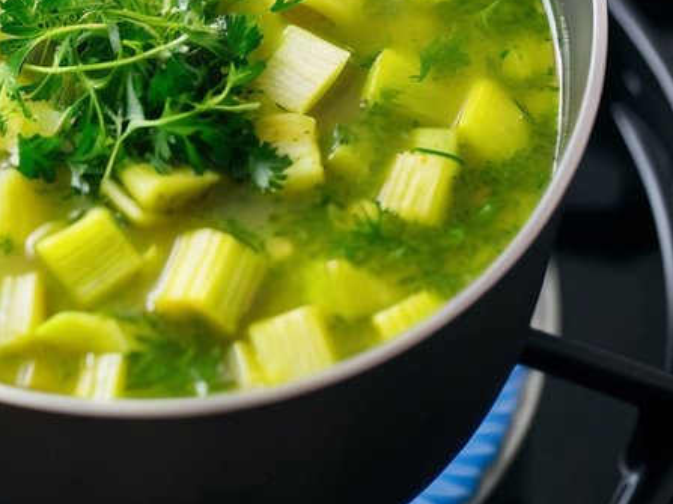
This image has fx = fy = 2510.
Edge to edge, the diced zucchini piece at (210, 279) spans 2.2 centimeters.
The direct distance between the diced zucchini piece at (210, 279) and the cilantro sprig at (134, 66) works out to 4.7 centimeters.
